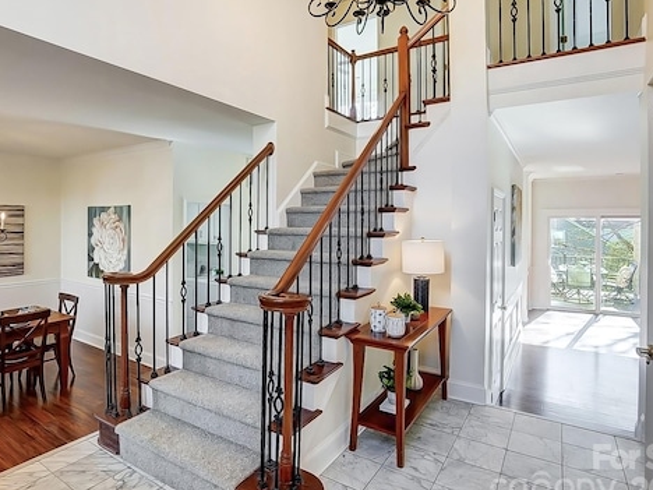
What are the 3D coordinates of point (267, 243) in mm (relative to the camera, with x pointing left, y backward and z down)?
(591, -3912, -18)

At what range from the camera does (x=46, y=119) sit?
11.9ft

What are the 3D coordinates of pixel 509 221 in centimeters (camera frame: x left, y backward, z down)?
(-217, -505, -29)

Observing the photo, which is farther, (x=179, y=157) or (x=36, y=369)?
(x=179, y=157)

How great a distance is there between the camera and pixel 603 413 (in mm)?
3827

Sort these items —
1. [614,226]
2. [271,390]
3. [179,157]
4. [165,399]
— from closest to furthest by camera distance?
[271,390] < [165,399] < [179,157] < [614,226]

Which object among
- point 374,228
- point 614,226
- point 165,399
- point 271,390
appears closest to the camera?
point 271,390

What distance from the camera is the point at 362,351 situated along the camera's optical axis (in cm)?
275

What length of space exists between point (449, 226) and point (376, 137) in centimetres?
113

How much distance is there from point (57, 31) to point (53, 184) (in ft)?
16.5

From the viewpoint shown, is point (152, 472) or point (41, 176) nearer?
point (152, 472)

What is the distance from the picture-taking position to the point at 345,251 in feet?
11.3

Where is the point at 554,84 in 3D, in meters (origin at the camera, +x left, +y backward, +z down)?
(-1.85, -3.45, -1.32)

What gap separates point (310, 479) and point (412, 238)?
246cm

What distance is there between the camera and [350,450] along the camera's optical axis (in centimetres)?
284

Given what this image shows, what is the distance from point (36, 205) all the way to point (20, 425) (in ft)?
12.8

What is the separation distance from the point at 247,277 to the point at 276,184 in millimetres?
973

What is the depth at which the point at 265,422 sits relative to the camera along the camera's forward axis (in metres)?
2.16

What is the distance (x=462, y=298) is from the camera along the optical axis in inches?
152

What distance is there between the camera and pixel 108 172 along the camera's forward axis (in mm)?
5602

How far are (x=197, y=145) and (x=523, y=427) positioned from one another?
15.5ft

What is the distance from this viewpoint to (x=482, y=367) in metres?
3.77

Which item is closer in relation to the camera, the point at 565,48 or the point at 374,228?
the point at 374,228
